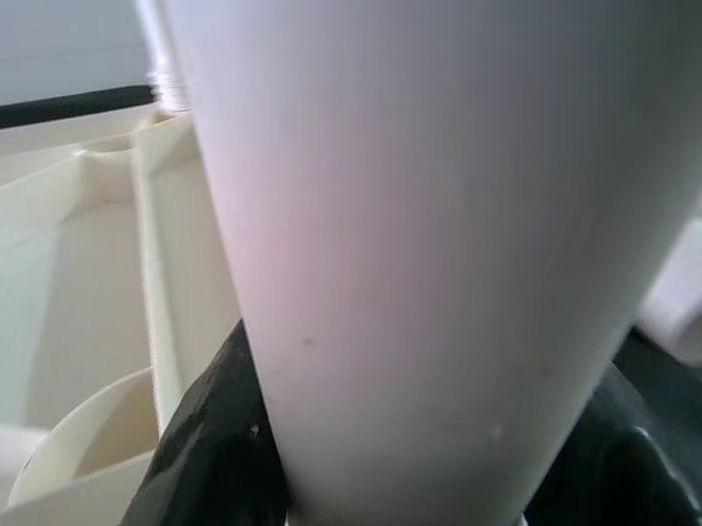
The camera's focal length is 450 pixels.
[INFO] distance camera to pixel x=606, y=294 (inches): 2
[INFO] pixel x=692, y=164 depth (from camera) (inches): 2
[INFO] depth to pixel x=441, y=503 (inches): 2
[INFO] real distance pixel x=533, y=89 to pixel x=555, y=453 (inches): 2
